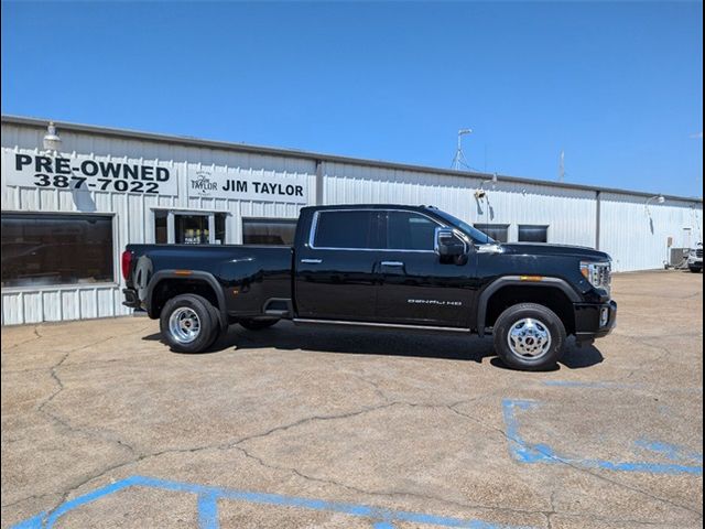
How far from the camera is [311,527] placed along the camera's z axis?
2939 mm

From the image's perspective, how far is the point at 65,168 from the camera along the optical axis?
10172 mm

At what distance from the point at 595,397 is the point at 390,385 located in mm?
2073

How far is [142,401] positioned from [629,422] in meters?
4.48

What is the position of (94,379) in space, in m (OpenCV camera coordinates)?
(-2.90, 1.29, 5.88)

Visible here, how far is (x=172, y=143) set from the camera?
1145 cm

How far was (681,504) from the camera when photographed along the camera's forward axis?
320 cm

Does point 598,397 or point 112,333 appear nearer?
point 598,397

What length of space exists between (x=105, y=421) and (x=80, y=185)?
722cm

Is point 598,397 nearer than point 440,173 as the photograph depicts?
Yes

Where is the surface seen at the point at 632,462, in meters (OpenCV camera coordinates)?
(2.02, 1.42, 3.77)

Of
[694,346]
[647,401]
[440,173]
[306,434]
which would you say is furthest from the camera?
[440,173]

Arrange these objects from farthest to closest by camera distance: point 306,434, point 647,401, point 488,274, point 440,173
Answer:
point 440,173, point 488,274, point 647,401, point 306,434

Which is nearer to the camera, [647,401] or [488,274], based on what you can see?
[647,401]

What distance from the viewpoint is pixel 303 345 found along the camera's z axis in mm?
7805

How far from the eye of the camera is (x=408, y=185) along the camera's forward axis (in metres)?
16.0

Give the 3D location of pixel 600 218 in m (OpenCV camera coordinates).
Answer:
(11.06, -2.04, 23.36)

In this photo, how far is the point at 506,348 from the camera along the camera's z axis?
630cm

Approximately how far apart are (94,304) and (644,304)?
12.7 m

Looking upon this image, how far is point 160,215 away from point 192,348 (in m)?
5.14

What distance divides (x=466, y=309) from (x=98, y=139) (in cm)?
833

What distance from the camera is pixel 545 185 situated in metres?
20.9

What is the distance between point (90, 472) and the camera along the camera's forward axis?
359 centimetres
